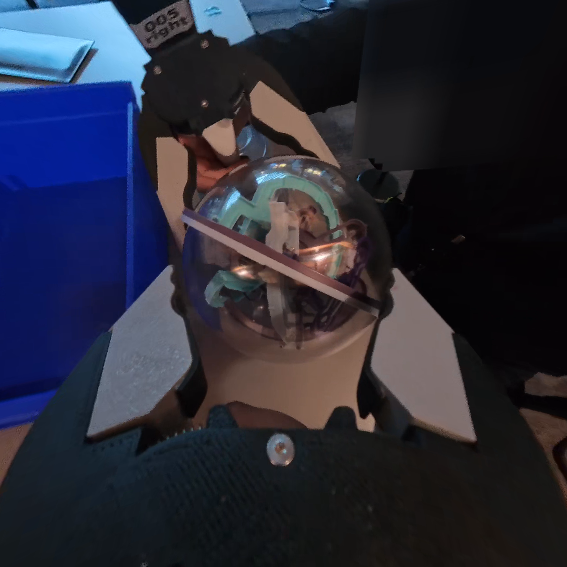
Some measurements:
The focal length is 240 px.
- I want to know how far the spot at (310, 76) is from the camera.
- The spot at (310, 76) sits 32.0 cm from the camera.
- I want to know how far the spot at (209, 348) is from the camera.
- The spot at (209, 348) sits 24.6 cm from the camera.
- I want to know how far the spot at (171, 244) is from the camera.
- The spot at (171, 244) sits 28.8 cm from the camera.
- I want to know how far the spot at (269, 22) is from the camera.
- The spot at (269, 22) sits 188.3 cm from the camera.
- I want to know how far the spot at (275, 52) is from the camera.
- The spot at (275, 52) sits 29.7 cm from the camera.
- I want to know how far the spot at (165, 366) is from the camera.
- The spot at (165, 366) sits 7.1 cm from the camera.
